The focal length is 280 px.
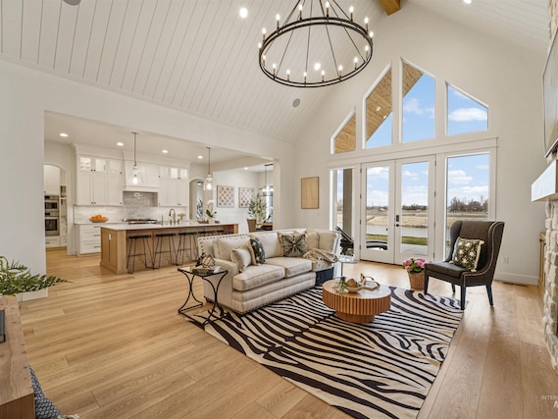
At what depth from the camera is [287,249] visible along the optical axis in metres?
4.46

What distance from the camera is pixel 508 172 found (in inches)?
192

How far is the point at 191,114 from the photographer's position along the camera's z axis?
558 cm

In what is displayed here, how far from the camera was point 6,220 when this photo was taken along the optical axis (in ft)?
11.8

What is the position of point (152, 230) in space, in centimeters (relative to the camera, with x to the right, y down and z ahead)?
(-266, 43, 576)

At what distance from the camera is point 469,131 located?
207 inches

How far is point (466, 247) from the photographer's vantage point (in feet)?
12.5

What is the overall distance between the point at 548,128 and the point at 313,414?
2.85 m

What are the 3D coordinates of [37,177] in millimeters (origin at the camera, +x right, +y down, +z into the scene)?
(-3373, -452, 3808)

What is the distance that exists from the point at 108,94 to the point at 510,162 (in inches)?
270

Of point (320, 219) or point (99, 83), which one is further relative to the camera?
point (320, 219)

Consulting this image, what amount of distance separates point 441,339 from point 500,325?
90cm

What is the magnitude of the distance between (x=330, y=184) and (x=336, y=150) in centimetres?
90

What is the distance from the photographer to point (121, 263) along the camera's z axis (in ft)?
17.2

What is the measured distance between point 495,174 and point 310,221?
4.14m

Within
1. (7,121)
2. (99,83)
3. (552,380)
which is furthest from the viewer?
(99,83)

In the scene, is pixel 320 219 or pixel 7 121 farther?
pixel 320 219

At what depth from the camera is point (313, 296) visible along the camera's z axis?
3.92 m

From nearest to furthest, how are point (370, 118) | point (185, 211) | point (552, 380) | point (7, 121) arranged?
point (552, 380), point (7, 121), point (370, 118), point (185, 211)

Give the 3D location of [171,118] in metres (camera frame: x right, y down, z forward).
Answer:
(-2.07, -1.75, 5.27)

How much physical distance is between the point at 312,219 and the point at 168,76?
4795 millimetres

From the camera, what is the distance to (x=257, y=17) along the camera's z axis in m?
4.63
